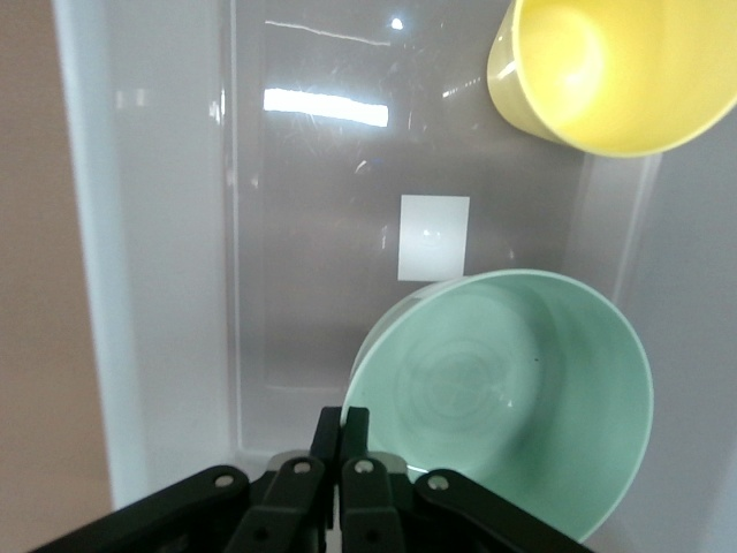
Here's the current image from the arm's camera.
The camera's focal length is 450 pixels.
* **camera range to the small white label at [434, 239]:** 23.6 centimetres.
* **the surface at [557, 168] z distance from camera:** 22.5 centimetres.
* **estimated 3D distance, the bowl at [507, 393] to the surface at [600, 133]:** 12.6 centimetres.
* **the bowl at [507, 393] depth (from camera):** 21.8 centimetres.
